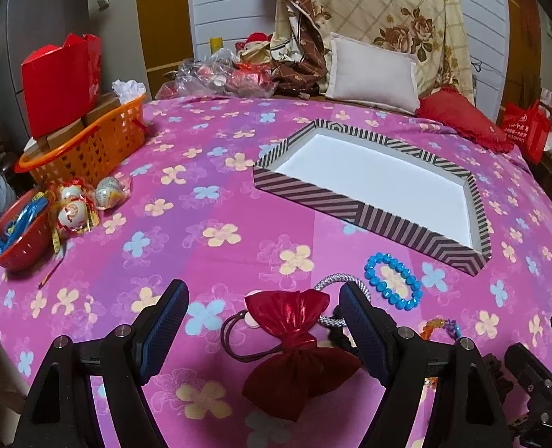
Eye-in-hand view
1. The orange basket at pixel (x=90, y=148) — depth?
31.3 cm.
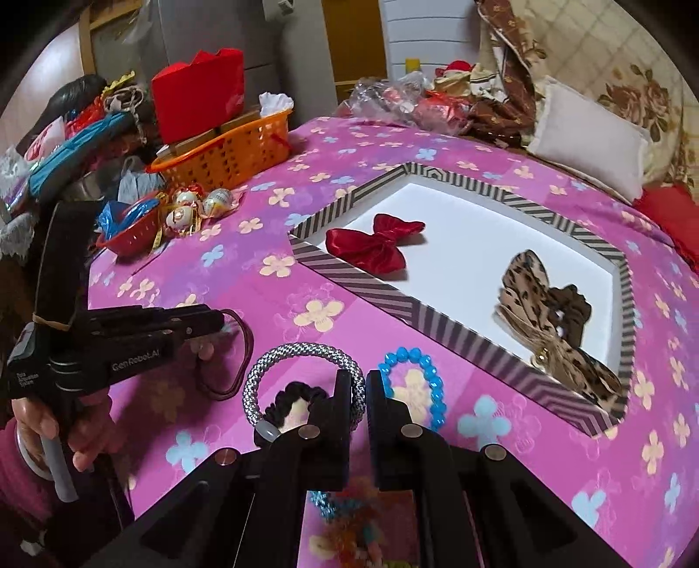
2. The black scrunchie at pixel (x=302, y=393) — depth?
18.2 cm.
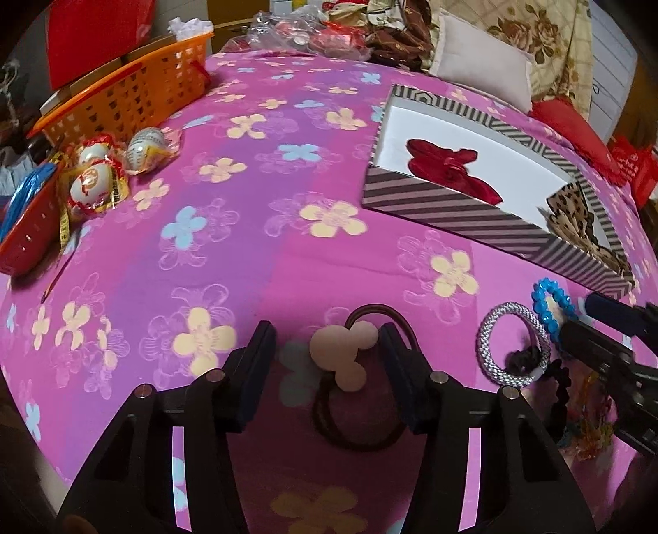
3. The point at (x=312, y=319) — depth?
13.3 cm.
